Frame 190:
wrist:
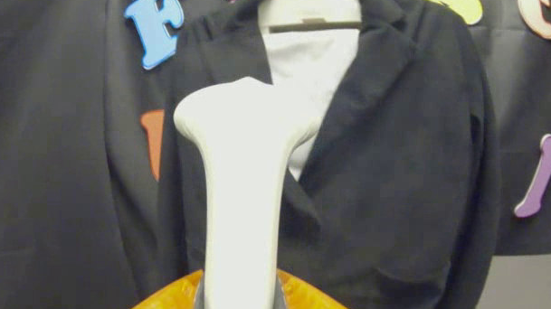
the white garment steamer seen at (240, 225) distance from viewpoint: 0.12 m.
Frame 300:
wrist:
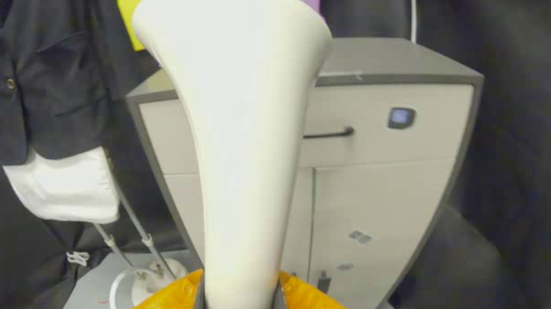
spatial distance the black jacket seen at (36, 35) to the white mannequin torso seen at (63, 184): 0.35 m.
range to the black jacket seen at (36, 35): 0.34 m.
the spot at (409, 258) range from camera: 0.59 m.
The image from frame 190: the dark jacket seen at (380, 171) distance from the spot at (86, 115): 0.86 m.
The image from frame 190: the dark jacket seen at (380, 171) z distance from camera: 0.30 m.
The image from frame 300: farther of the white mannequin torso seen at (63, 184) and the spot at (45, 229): The spot at (45, 229).
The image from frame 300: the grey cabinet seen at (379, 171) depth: 0.44 m.
